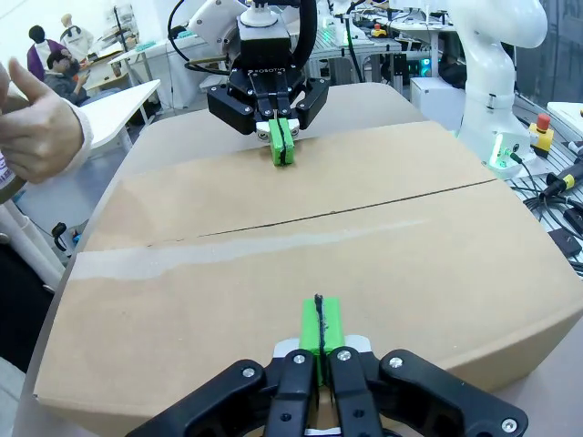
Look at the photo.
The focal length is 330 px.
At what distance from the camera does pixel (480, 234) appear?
7.6 inches
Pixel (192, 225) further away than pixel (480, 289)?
yes
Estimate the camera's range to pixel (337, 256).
7.8 inches
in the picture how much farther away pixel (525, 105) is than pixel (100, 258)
95.5 inches
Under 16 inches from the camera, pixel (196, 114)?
no
